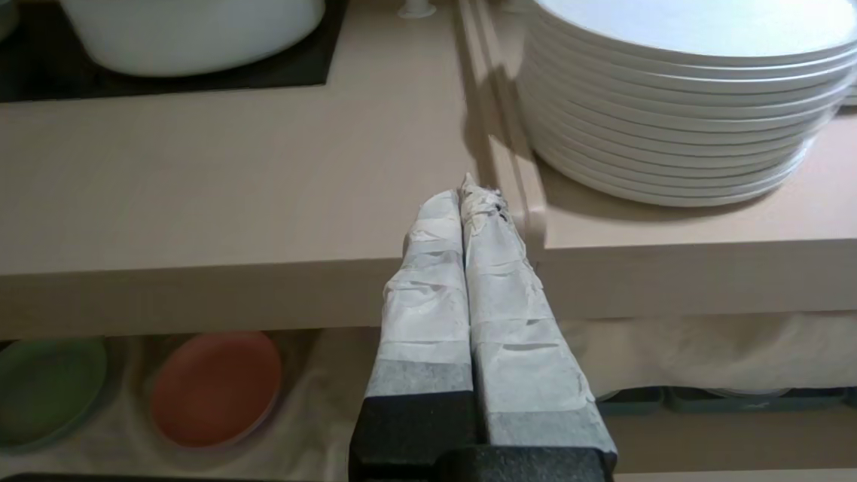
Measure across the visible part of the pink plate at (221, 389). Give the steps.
Actual size: about 18.9 cm
Opposite edges: (152, 392), (279, 387)
Apparent size = sqrt((279 - 152)^2 + (392 - 387)^2) = 127 px
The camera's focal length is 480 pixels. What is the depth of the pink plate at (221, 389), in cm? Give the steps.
Distance from the camera = focal length * actual size / apparent size = 480 * 18.9 / 127 = 71.4 cm
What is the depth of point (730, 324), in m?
0.602
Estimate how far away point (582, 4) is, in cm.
36.7
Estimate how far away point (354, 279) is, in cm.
36.5
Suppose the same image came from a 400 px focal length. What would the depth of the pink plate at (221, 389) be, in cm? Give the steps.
Distance from the camera = focal length * actual size / apparent size = 400 * 18.9 / 127 = 59.5 cm
